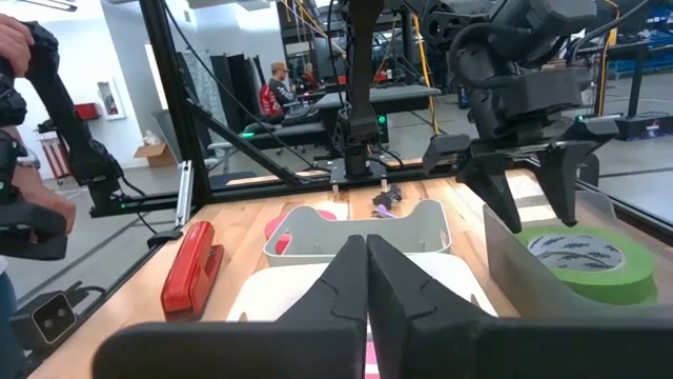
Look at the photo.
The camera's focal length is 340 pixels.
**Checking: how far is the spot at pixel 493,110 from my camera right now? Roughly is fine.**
13 inches or so.

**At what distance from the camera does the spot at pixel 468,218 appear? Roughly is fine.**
Maybe 22 inches.

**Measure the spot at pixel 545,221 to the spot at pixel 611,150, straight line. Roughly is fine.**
About 153 inches.

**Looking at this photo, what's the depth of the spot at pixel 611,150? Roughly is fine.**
Maybe 131 inches.

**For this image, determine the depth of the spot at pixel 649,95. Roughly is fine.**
171 inches or so.

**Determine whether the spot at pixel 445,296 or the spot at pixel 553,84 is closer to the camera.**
The spot at pixel 445,296 is the nearer one.

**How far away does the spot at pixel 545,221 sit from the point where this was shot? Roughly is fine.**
Roughly 15 inches from the viewpoint.

